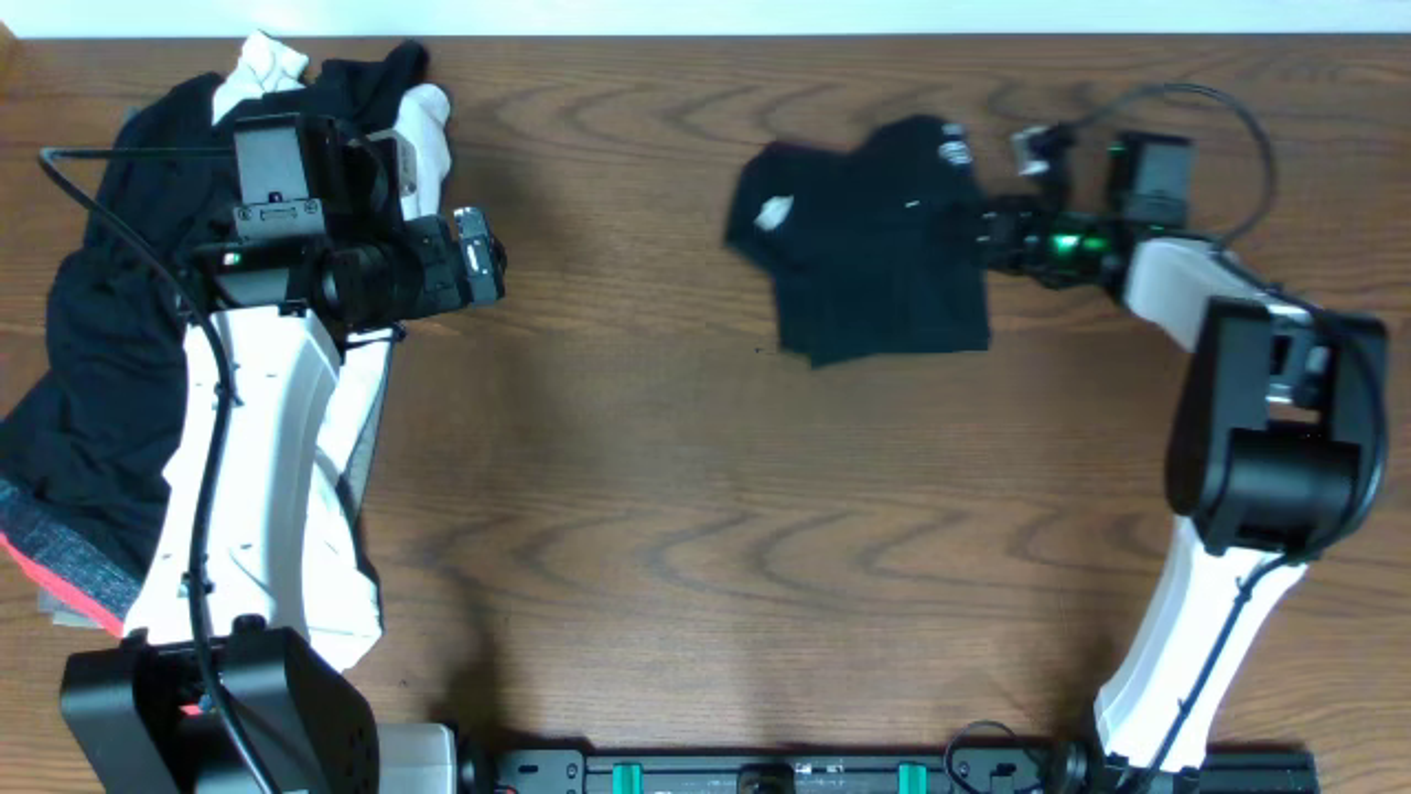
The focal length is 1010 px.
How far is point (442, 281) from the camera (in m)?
0.70
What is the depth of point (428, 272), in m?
0.70
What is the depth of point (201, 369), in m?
0.50
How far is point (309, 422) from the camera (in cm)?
51.6
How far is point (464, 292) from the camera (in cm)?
70.9
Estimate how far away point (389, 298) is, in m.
0.67
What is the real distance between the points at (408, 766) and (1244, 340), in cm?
54.7
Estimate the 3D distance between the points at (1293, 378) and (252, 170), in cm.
61.1
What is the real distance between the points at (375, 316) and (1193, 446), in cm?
51.1
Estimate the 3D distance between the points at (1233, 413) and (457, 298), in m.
0.49
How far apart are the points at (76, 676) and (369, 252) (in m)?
0.32
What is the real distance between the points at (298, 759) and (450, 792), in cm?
27.9
